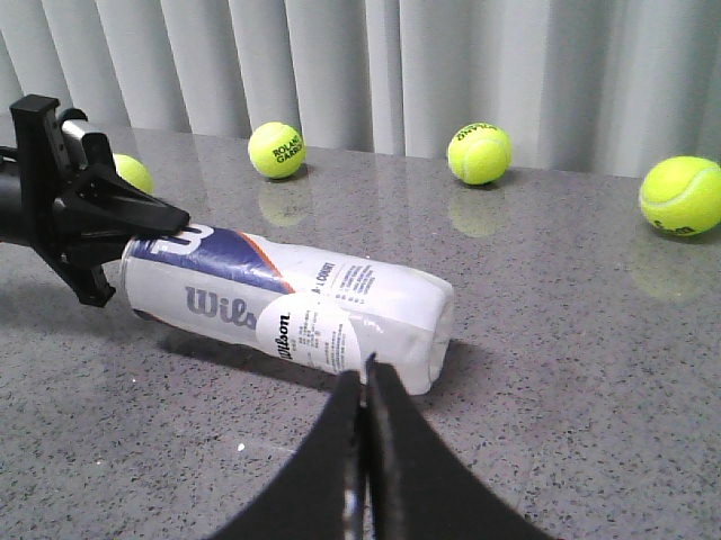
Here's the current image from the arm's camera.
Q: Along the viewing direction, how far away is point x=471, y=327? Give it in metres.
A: 0.392 m.
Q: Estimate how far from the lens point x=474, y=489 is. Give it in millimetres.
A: 71 mm.
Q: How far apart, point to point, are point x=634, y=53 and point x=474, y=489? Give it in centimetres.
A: 61.7 cm.
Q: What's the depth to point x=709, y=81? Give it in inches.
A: 21.8 in.
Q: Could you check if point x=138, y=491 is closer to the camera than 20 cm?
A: No.
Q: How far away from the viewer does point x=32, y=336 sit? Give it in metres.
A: 0.426 m.
